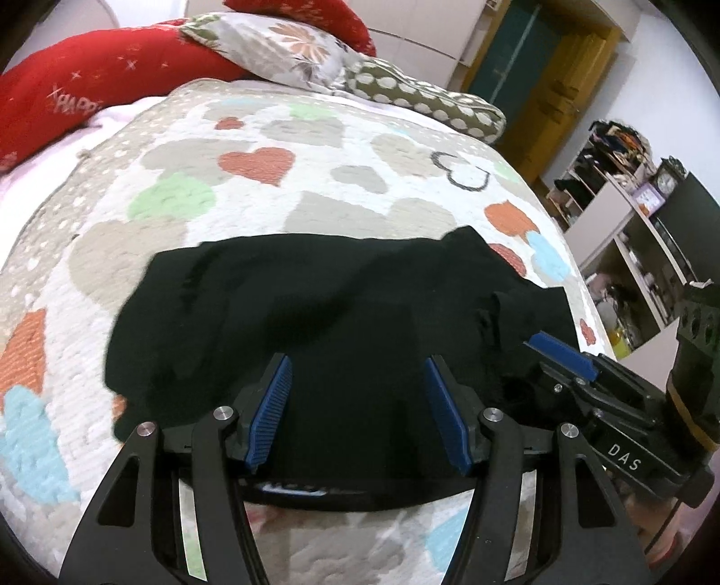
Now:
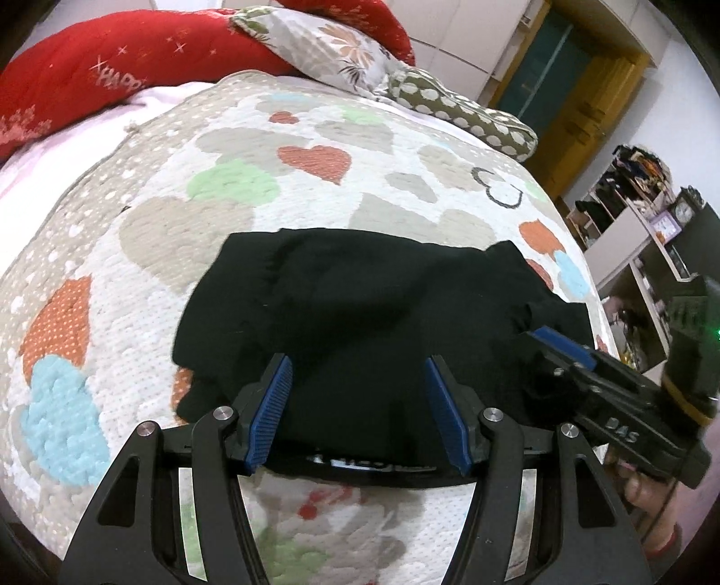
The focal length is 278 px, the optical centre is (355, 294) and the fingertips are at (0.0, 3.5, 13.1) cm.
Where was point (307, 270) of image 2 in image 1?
[225, 283]
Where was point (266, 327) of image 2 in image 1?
[185, 348]
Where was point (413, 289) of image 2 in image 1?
[351, 291]
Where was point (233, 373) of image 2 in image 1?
[158, 397]
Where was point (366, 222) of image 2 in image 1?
[303, 222]
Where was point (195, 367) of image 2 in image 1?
[125, 391]
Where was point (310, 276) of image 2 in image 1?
[227, 290]
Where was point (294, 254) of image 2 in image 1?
[211, 268]
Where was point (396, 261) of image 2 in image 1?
[328, 262]
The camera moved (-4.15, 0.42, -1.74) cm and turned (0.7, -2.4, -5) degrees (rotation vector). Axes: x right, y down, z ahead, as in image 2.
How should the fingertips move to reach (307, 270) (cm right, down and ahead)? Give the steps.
Same point in image 1: (225, 283)
Lens distortion: too large to triangulate
Estimated depth ≈ 17.2 cm
Right of the camera = (x - centre x) × depth / focal length = (307 - 355) × 17.2 / 278 = -3.0 cm
Down from the camera = (y - centre y) × depth / focal length = (270 - 294) × 17.2 / 278 = -1.5 cm
From the fingertips = (right, down, depth) - fingertips = (-3.0, -1.5, 17.2) - (0.0, 3.5, 13.1) = (-3.0, -5.0, 4.1) cm
If I closed now, would that point be between the fingertips? no
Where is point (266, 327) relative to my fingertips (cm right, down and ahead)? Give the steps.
Same point in image 1: (185, 348)
Lens distortion: too large to triangulate
Estimated depth ≈ 14.3 cm
Right of the camera ≈ -4.8 cm
Down from the camera ≈ 1.7 cm
From the fingertips = (right, down, depth) - fingertips = (-4.8, 1.7, 14.3) - (0.0, 3.5, 13.1) = (-4.8, -1.8, 1.2) cm
If I closed now, would that point be between the fingertips? no
